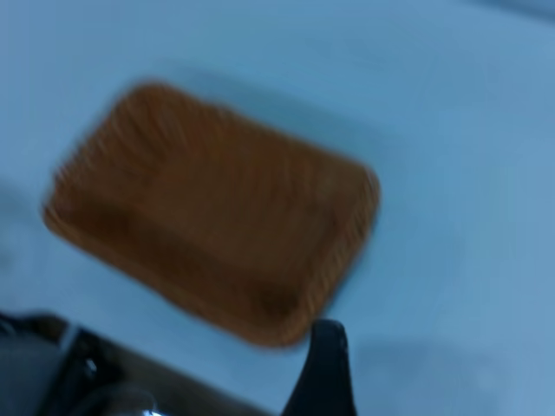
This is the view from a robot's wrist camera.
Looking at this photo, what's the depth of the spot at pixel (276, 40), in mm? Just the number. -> 684
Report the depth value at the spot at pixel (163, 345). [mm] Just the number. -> 617
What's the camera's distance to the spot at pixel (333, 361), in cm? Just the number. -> 10
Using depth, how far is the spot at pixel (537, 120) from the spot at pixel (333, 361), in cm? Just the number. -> 60
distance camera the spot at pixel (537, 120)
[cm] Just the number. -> 61
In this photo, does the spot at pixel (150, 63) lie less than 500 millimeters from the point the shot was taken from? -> No
